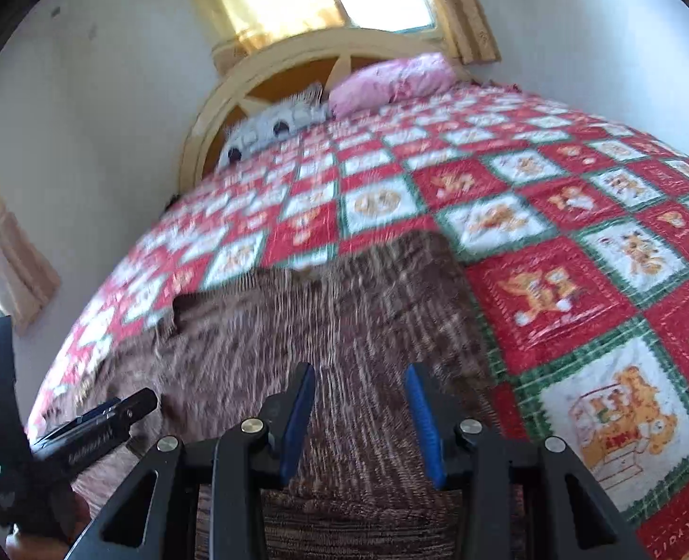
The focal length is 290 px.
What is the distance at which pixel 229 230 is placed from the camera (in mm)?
440

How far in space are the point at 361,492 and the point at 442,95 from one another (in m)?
1.21

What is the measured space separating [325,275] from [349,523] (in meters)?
0.17

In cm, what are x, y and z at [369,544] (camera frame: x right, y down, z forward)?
(0.8, 10.1, 7.7)

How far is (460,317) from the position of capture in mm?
143

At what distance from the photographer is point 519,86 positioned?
1251 millimetres

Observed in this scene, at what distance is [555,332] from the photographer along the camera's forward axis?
0.390 ft

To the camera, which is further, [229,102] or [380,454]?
[229,102]

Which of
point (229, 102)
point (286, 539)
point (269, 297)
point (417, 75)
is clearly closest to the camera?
point (286, 539)

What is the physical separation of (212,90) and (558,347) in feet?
6.18

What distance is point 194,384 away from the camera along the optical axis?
19.0 centimetres

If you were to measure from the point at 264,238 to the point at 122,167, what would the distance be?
6.863ft

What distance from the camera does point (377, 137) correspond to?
0.59 metres

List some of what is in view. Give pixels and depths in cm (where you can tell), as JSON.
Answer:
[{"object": "sweater", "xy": [336, 328], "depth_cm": 17.4}, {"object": "curtained window", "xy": [327, 2]}]

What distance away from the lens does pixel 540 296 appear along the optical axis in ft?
0.47

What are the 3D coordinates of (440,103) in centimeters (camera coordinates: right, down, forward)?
(29.3, -56.1, 76.3)

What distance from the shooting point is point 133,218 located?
1700 mm

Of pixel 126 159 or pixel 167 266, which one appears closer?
pixel 167 266
